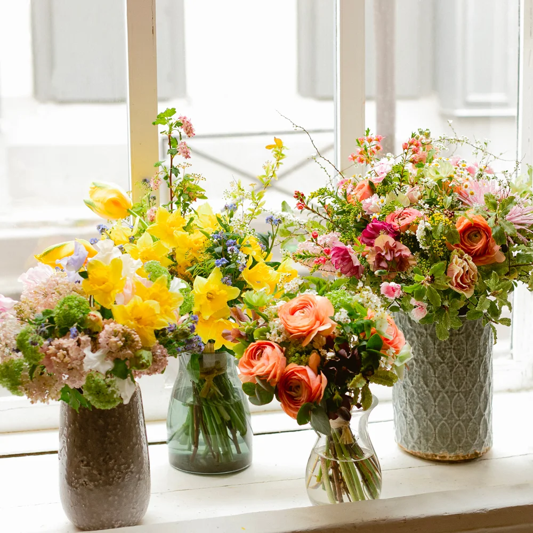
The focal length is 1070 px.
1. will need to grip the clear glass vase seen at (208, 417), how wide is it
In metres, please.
Roughly 0.103 metres.
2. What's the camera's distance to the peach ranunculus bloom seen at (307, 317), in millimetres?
1137 millimetres from the camera.
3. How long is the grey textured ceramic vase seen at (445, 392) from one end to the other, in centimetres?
Roughly 18.2 centimetres.
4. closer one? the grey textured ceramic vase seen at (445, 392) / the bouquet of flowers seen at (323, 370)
The nearer one is the bouquet of flowers.
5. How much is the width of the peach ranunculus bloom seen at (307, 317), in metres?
Just about 0.063 metres.
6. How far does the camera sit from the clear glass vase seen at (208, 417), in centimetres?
Its depth is about 132.7 centimetres.
